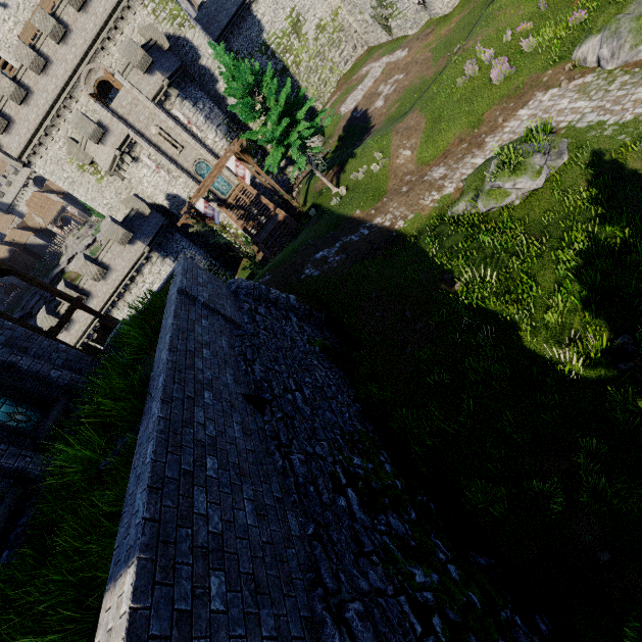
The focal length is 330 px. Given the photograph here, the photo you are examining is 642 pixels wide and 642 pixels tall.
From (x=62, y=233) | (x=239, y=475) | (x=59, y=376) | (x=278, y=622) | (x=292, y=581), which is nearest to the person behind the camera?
(x=278, y=622)

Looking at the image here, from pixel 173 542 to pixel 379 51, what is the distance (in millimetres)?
46272

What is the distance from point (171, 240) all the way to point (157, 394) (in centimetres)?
2979

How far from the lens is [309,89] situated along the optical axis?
41.0m

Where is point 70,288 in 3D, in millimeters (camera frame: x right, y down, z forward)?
(-21367, -2795, 27934)

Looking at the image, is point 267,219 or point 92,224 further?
point 92,224

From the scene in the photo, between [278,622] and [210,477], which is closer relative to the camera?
[278,622]

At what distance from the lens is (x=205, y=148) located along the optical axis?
3043 centimetres

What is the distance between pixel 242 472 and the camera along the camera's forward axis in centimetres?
478

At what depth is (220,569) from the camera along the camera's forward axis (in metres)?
3.37

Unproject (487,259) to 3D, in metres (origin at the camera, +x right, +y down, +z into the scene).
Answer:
(5.46, -2.01, 10.71)

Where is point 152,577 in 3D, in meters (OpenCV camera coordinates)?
(-1.48, 2.25, 2.88)

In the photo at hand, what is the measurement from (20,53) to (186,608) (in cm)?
4052

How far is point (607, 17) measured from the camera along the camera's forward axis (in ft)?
42.0

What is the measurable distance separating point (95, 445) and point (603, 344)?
10.3m

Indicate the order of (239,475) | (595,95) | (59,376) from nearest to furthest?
(239,475), (59,376), (595,95)

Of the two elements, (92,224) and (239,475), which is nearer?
(239,475)

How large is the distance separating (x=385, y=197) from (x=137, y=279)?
2354 cm

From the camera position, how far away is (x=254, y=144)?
33.7m

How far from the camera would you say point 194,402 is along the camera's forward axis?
5310 mm

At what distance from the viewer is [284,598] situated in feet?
11.8

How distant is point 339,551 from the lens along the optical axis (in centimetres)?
465

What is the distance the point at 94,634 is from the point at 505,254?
1256cm
